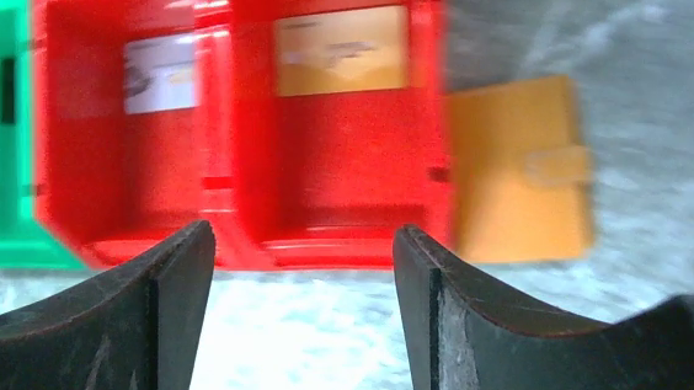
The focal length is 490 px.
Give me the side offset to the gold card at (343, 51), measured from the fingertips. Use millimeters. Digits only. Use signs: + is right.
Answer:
17
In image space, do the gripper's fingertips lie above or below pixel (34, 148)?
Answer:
below
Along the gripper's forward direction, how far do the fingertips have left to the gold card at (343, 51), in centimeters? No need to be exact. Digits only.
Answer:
19
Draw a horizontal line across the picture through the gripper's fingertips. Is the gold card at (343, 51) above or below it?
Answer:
above
